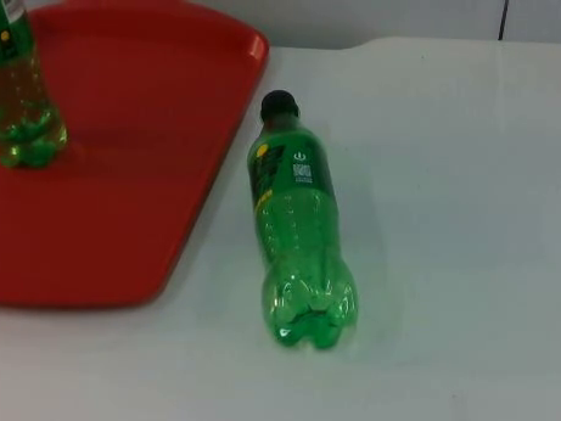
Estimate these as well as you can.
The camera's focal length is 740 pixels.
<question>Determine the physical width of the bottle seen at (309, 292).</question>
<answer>Roughly 5.6 cm</answer>
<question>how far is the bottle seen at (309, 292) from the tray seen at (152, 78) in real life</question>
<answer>Roughly 34.1 cm</answer>
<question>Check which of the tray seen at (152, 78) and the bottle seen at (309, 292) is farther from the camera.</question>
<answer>The tray</answer>
